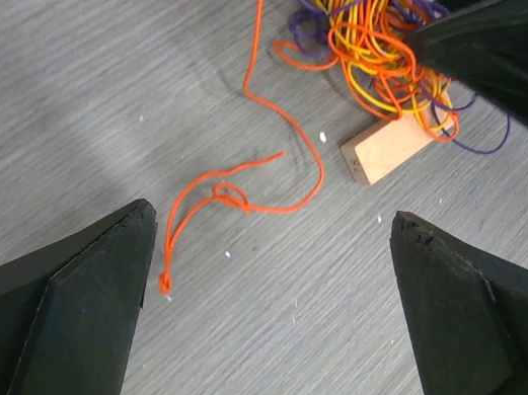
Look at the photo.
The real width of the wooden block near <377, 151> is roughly 28 mm.
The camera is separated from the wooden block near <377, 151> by 241 mm.
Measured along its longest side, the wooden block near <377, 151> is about 48 mm.
